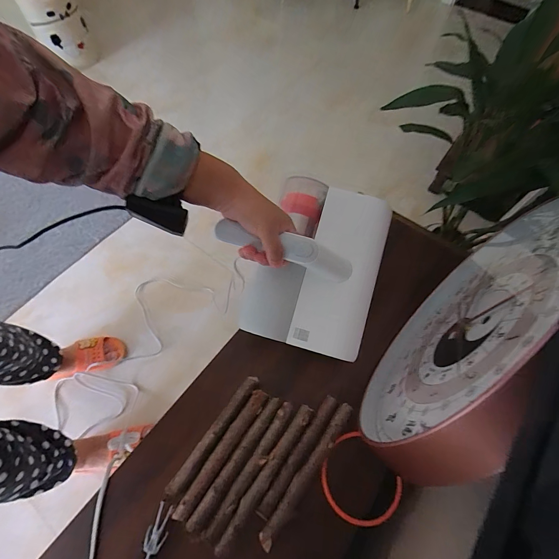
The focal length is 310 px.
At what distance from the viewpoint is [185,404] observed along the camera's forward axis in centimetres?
48.8

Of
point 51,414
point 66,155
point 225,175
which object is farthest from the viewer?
point 51,414

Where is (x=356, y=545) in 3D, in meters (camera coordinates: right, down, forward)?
(0.099, 0.343, 0.400)

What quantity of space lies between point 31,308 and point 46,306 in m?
0.043

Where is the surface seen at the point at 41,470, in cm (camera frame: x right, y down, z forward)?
(-48.1, 38.7, 62.8)

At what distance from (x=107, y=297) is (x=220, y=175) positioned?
2.988 feet

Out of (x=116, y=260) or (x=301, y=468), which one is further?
(x=116, y=260)

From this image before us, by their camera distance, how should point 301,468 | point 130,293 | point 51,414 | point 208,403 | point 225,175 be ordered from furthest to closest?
point 130,293, point 51,414, point 208,403, point 301,468, point 225,175

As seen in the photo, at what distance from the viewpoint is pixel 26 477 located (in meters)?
0.591

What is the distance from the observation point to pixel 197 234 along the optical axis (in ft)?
3.704

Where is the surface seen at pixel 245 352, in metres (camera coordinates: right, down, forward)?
(-0.057, 0.123, 0.524)

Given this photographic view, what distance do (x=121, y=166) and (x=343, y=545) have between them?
0.526 m

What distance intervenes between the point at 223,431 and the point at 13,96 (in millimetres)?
427

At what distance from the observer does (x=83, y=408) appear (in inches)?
47.44

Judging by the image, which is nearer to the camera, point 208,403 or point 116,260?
point 208,403

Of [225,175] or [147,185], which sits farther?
[225,175]

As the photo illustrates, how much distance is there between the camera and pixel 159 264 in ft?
3.655

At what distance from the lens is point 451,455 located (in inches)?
9.62

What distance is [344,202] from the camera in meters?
0.466

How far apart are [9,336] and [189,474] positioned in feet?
1.727

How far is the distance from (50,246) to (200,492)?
1.143 meters

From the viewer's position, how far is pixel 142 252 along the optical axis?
1.140 metres

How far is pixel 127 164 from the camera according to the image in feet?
1.050
